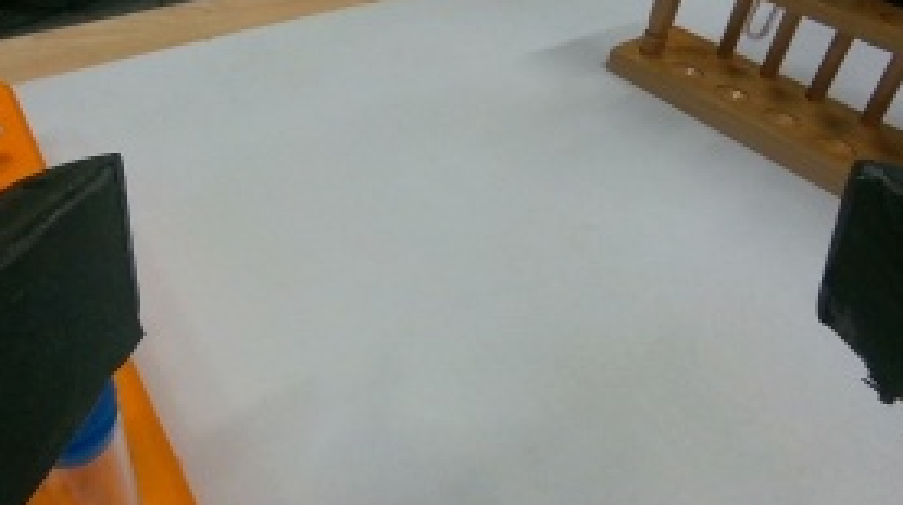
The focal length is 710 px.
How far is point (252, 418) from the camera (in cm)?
23.0
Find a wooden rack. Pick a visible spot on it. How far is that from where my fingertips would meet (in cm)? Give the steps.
Where the fingertips would meet: pixel (471, 204), depth ≈ 11.4 cm
Wooden rack: pixel (784, 115), depth ≈ 38.9 cm
Ahead = object depth - fingertip depth = 38.9 - 11.4 = 27.5 cm
Right of the fingertips ≈ 19.6 cm
Down from the fingertips ≈ -3.1 cm
Straight-line distance = √(ahead² + right² + down²) = √(27.5² + 19.6² + (-3.1)²) = 33.9 cm
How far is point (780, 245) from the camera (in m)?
0.320
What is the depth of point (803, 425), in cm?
24.4
